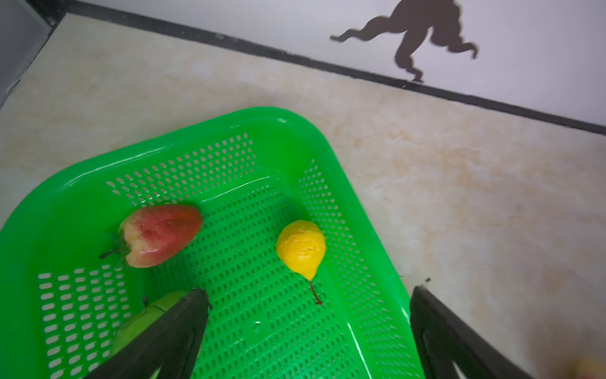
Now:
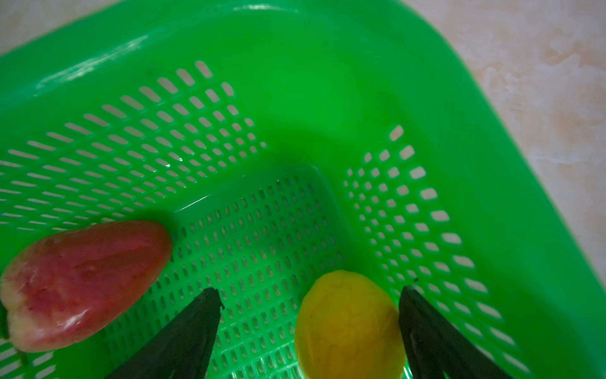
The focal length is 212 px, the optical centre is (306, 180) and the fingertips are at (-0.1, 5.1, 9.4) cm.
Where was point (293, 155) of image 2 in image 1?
[271, 174]
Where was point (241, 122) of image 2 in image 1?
[250, 155]
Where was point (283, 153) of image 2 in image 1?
[265, 172]
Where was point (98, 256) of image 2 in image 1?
[171, 218]
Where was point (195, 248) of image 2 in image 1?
[215, 222]
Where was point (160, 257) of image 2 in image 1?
[198, 223]
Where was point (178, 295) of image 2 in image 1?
[204, 248]
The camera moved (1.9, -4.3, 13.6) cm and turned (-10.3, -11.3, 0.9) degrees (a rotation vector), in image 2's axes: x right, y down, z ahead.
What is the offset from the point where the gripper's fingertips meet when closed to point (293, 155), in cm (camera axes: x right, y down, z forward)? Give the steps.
Same point in image 1: (271, 174)
Lens distortion: small
Without the rotation = (271, 174) rotated by (10.3, 11.3, -0.9) degrees = (313, 136)
Disparity in x = 313 - 293 = 20 px
Pixels from centre = 313 - 306 = 7 px
Depth = (focal length * move right - pixels from centre * move ahead) / disparity = (212 * 1.9 - 7 * 13.6) / 20 = (402.8 - 95.2) / 20 = 307.6 / 20 = 15.4 cm
Right of the camera = (x - centre x) * depth / focal length = (293 - 306) * 15.4 / 212 = -0.9 cm
Down from the camera = (y - centre y) * depth / focal length = (155 - 180) * 15.4 / 212 = -1.8 cm
Offset = (right, down, depth) - fingertips = (-0.9, -1.8, 15.4) - (-0.1, 5.1, 9.4) = (-0.8, -6.9, 6.0) cm
Is that point where the fingertips would close? no
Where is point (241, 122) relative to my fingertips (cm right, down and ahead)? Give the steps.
Same point in image 1: (250, 155)
Lens distortion: small
Without the rotation = (250, 155) rotated by (10.3, 11.3, -0.9) degrees = (291, 117)
Disparity in x = 291 - 241 = 50 px
Pixels from centre = 291 - 306 = -15 px
Depth = (focal length * move right - pixels from centre * move ahead) / disparity = (212 * 1.9 - (-15) * 13.6) / 50 = (402.8 - (-204)) / 50 = 606.8 / 50 = 12.1 cm
Right of the camera ≈ -3.7 cm
Down from the camera ≈ -3.1 cm
Offset = (right, down, depth) - fingertips = (-3.7, -3.1, 12.1) - (-0.1, 5.1, 9.4) = (-3.6, -8.2, 2.7) cm
Is that point where the fingertips would close? no
